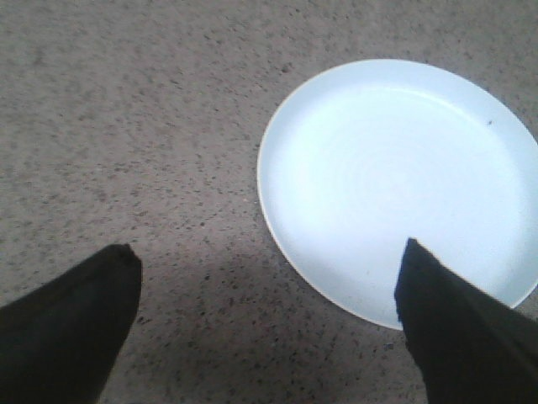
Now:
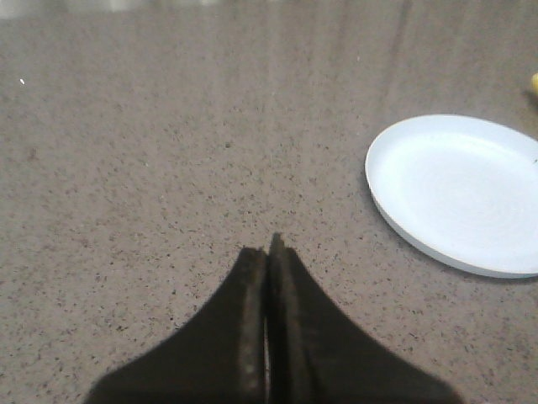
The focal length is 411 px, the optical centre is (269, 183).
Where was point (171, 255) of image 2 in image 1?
[206, 225]
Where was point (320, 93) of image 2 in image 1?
out of view
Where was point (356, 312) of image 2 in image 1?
hidden
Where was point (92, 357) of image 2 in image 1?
hidden
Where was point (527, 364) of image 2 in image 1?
out of view
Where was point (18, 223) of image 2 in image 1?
[23, 157]
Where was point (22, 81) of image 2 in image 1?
out of view
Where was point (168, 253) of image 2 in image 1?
[202, 222]
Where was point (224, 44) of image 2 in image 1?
out of view
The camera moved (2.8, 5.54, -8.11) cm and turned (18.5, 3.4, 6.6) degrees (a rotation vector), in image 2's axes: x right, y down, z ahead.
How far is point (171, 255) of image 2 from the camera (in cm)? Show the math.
Same point in image 1: (206, 225)
Lens distortion: small
Corrected for the turn = (206, 225) rotated by (-18.5, -3.4, -6.6) degrees = (187, 380)
Shift in y = 380 − 255 = 125 px
Pixels from centre = 380 − 183 = 197 px
Depth = (focal length × move down − pixels from centre × move ahead) ÷ shift = (411 × 5.54 − 197 × (-8.11)) ÷ 125 = (2276.94 − (-1597.67)) ÷ 125 = 3874.61 ÷ 125 = 31.0 cm
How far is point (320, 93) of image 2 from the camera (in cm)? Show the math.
Same point in image 1: out of view, so can't triangulate
Depth ≈ 48.0 cm
